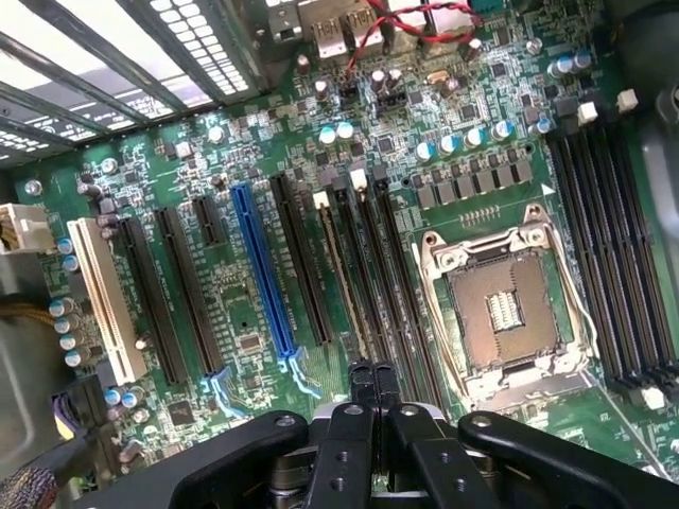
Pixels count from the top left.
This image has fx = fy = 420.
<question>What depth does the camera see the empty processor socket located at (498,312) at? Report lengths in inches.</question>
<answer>Estimated at 9 in.</answer>
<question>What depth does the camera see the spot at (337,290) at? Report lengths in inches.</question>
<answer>Estimated at 9 in.</answer>
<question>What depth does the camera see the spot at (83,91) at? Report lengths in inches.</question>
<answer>Estimated at 6 in.</answer>
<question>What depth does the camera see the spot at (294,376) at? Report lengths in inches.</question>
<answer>Estimated at 8 in.</answer>
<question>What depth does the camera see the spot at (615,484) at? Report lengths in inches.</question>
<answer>Estimated at 3 in.</answer>
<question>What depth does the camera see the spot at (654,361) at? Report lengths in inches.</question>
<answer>Estimated at 9 in.</answer>
